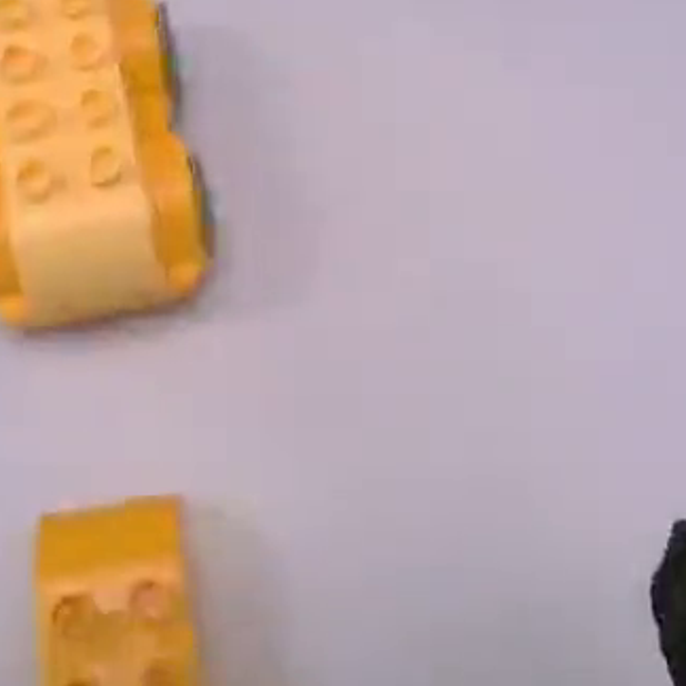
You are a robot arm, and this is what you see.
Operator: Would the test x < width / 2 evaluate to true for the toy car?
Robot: yes
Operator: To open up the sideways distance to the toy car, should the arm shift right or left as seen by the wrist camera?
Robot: right
